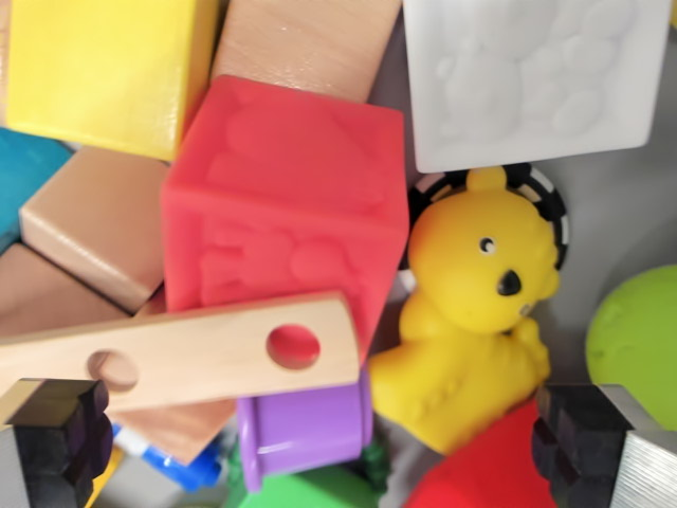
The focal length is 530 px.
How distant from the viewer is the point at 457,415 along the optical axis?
0.175 metres

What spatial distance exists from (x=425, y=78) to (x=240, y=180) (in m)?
0.050

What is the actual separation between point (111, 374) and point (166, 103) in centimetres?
7.5

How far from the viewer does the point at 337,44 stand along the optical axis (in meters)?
0.145

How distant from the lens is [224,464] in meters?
0.220

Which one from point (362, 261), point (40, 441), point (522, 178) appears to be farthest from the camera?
point (522, 178)

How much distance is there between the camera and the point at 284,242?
123mm

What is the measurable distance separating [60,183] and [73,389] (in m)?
0.084

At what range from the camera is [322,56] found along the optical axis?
0.146m

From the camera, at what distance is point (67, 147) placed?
0.178 meters

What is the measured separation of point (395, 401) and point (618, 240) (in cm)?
10.0

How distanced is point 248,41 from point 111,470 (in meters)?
0.151

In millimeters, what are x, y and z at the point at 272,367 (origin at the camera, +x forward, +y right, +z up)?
(138, -19, -29)

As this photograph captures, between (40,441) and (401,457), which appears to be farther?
(401,457)

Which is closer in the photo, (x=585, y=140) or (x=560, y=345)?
(x=585, y=140)

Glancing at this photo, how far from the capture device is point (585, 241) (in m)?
0.193

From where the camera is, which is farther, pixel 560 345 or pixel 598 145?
pixel 560 345

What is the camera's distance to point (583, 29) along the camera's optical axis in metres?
0.120

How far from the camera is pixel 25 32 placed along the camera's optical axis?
0.129m

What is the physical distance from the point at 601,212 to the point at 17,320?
19.7 centimetres

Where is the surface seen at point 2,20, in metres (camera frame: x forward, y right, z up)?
(0.131, -0.084, 0.057)

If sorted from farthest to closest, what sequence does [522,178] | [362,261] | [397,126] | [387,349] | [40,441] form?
[387,349], [522,178], [397,126], [362,261], [40,441]

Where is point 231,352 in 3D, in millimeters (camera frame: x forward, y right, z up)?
(136, -29, -25)
